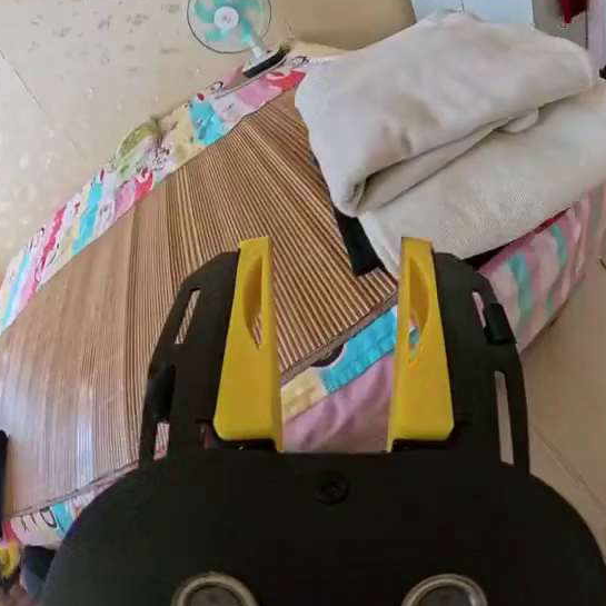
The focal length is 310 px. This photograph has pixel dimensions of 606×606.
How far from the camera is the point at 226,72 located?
1.40m

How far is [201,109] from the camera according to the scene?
124.2 cm

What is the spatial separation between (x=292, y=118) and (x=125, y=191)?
32.76 inches

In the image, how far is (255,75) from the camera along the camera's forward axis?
45.87 inches

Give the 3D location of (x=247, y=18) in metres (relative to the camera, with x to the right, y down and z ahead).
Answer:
(-0.287, -1.241, 1.006)

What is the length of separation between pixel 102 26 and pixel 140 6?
0.23m

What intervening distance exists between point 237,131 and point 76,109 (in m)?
1.25

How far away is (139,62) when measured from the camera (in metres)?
1.22

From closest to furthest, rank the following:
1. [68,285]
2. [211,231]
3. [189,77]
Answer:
[211,231], [68,285], [189,77]

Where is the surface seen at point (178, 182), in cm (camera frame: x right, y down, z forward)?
(-40.0, -36.1, 89.3)

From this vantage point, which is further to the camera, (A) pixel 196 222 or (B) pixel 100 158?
(B) pixel 100 158

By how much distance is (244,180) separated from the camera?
0.70 m

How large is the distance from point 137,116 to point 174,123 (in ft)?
1.15

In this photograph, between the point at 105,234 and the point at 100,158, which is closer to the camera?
the point at 105,234

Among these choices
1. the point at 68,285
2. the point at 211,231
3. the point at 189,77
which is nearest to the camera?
the point at 211,231

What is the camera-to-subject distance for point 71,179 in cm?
154.8

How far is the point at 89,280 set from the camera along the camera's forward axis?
87.6 cm

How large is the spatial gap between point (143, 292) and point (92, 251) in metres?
0.52

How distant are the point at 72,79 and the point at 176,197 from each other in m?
1.27

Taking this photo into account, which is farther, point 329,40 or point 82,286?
point 329,40

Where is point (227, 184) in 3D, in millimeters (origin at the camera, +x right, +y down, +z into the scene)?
(-195, -292, 735)

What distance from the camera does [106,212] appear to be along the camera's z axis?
3.717 ft

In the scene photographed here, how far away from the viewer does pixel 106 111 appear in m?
1.35
